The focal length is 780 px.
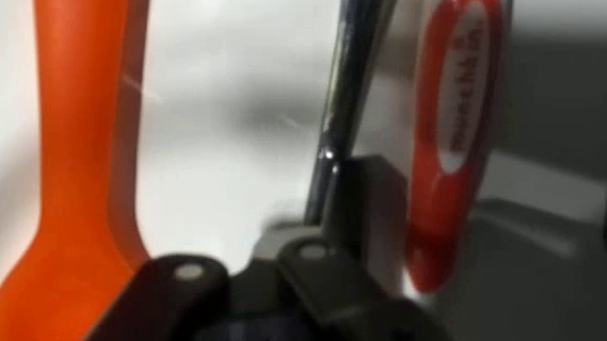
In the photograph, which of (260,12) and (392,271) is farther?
(392,271)

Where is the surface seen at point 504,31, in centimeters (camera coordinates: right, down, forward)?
(4.3, -3.0, 16.6)

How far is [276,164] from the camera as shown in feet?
0.56

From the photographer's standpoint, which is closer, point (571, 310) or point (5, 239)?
point (5, 239)

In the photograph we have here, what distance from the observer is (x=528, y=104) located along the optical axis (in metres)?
0.17

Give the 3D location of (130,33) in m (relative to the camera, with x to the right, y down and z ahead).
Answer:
(-0.034, -0.028, 0.157)

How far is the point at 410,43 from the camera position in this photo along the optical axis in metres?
0.16

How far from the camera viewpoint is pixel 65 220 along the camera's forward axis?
16.2cm

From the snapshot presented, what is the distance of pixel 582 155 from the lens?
18.0cm

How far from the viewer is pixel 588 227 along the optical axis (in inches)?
7.40

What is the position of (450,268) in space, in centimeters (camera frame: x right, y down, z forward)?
(3.4, 2.2, 18.2)

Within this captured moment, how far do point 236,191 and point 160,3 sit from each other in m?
0.04

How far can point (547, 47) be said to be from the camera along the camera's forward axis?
16.9 cm

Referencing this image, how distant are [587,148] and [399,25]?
56mm

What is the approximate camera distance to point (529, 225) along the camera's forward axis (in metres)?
0.19

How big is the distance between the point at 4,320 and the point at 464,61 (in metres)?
0.11

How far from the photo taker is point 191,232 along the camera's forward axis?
175mm

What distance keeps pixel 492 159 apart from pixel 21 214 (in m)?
0.10

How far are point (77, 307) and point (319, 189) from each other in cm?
5.5

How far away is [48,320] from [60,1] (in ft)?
0.21
